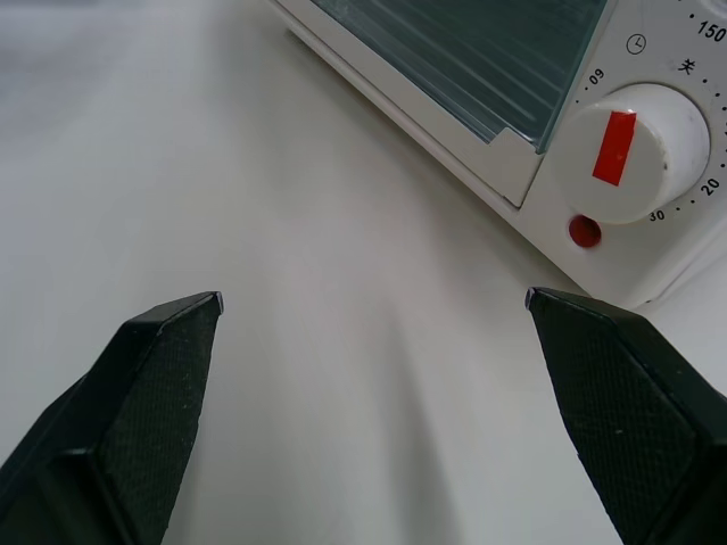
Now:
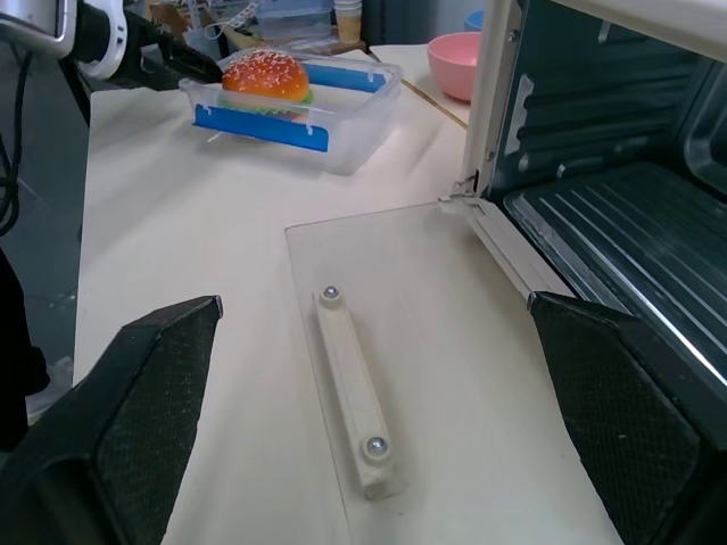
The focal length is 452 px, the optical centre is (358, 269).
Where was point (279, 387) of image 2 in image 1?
[47, 208]
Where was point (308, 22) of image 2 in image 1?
out of view
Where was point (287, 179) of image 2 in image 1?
[45, 17]
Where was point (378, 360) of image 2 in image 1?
[168, 165]
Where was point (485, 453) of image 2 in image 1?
[289, 221]
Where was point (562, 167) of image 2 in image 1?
out of view
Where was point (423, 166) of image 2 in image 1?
out of view
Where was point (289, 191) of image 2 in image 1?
[49, 29]
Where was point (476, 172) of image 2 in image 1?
out of view
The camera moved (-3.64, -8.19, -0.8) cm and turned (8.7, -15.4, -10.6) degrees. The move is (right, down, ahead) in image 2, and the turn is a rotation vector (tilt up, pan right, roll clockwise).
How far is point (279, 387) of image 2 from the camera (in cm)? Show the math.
Same point in image 1: (47, 208)
Lens distortion: small
Corrected for the turn = (47, 208) rotated by (-8.7, 15.4, 10.6) degrees = (212, 242)
Shift in y = 242 - 387 = -145 px
Pixels from centre = 242 - 269 = -27 px
Depth = (focal length * move down - pixels from centre * move ahead) / shift = (452 * (-8.19) - (-27) * (-0.8)) / (-145) = (-3701.88 - 21.6) / (-145) = -3723.48 / (-145) = 25.7 cm
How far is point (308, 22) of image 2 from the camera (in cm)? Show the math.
Same point in image 1: out of view, so can't triangulate
Depth by eye: about 102.3 cm
